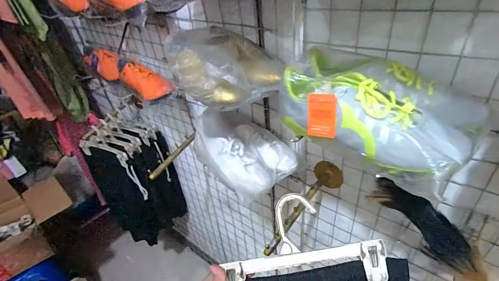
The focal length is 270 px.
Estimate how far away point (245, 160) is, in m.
0.56
